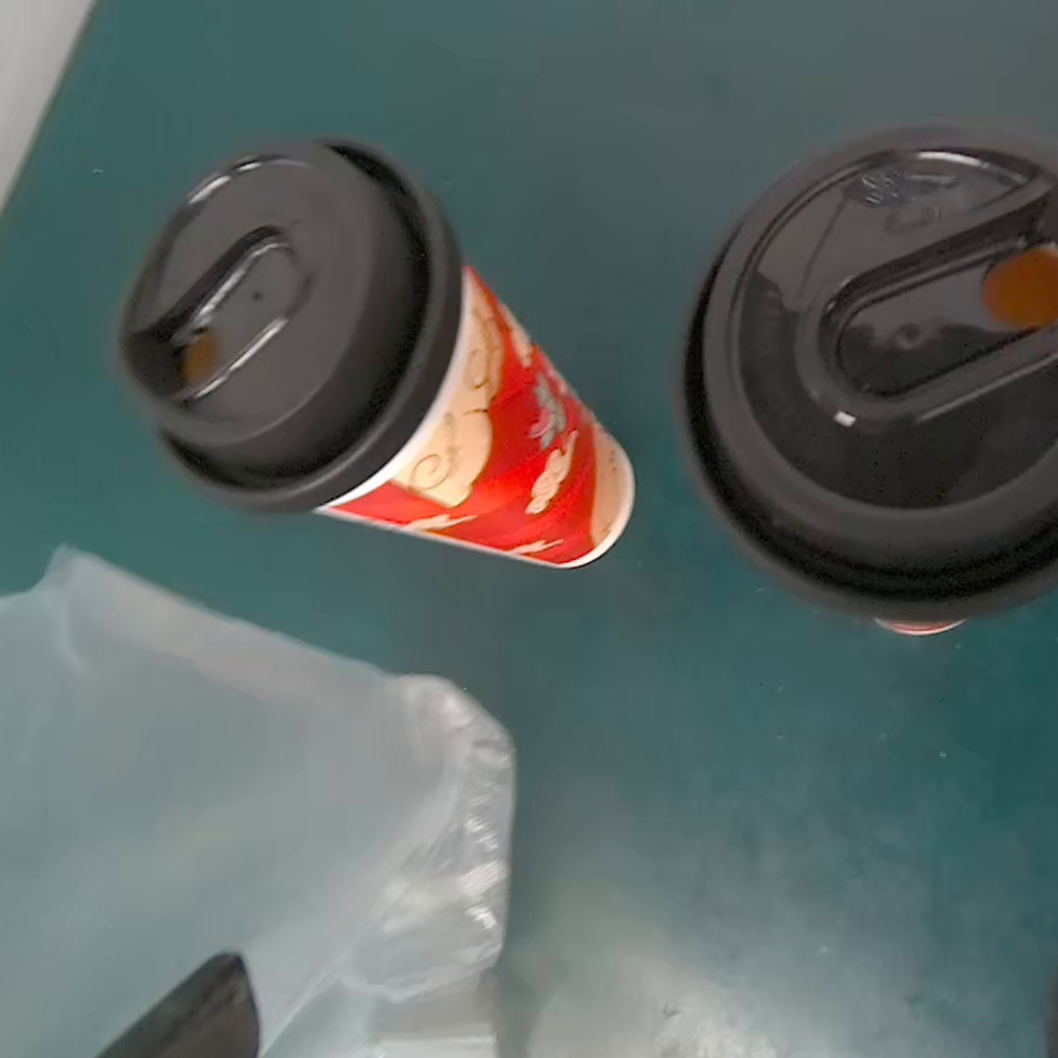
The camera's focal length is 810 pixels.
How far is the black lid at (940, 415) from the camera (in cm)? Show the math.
Physical size ≈ 7.8 cm
Opposite edges: (868, 139), (991, 606)
Size in pixels = √((991 - 868)² + (606 - 139)²) = 483 px
Distance from the camera = focal length × physical size / size in pixels = 810 × 7.8 / 483 = 13.1 cm
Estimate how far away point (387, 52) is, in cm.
44.1
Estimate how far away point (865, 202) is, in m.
0.141
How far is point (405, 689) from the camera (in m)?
0.362
